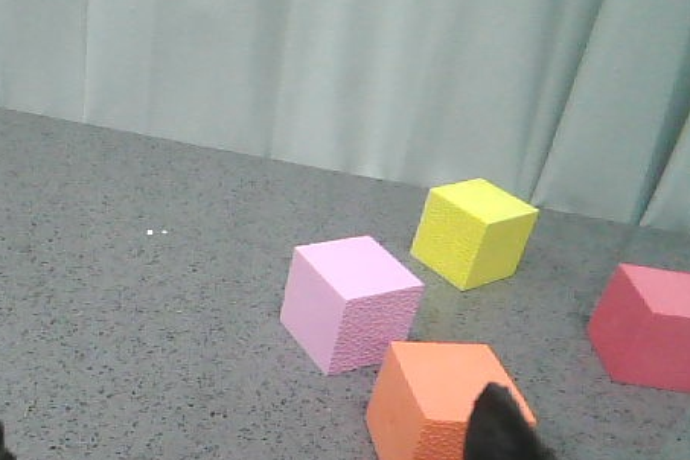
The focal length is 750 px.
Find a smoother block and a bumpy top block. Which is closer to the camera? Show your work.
Smoother block: at (428, 389), depth ≈ 37.4 cm
Bumpy top block: at (475, 229), depth ≈ 54.7 cm
Compare the depths: 37.4 < 54.7
Closer to the camera: smoother block
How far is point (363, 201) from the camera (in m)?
0.674
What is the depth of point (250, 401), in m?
0.435
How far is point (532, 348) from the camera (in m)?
0.526
